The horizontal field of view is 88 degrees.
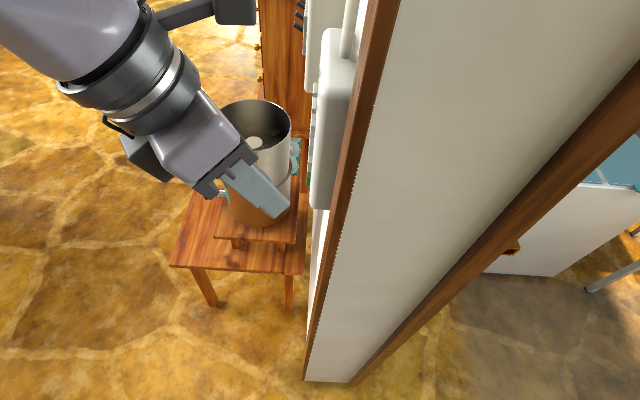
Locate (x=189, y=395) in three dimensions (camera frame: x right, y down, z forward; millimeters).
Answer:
(-570, 854, 1459)

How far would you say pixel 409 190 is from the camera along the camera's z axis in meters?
0.407

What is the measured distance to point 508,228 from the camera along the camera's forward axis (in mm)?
438

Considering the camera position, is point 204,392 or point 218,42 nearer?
point 204,392

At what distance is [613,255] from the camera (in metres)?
2.081

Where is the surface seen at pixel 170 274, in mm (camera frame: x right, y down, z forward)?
(-796, 397, 1779)

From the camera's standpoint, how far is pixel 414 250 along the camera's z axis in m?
0.526

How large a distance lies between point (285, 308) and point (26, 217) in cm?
159.1

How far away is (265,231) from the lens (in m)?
1.153

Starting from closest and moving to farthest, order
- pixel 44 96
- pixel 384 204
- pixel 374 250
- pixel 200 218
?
pixel 384 204
pixel 374 250
pixel 200 218
pixel 44 96

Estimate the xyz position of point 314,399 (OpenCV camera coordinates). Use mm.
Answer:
(-24, 889, 1487)

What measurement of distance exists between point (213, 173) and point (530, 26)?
0.255m

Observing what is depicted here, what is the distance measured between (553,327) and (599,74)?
1.965m

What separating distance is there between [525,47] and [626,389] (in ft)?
7.085

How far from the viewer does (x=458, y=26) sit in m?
0.250

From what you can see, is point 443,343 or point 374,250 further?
point 443,343

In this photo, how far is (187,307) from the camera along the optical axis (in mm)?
1683

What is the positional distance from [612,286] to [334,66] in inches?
93.68

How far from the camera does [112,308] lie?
1.651m

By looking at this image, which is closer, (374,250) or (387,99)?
(387,99)

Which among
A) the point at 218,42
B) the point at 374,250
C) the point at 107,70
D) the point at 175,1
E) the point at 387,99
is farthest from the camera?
the point at 175,1

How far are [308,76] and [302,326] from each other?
4.465 ft

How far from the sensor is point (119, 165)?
2195 mm
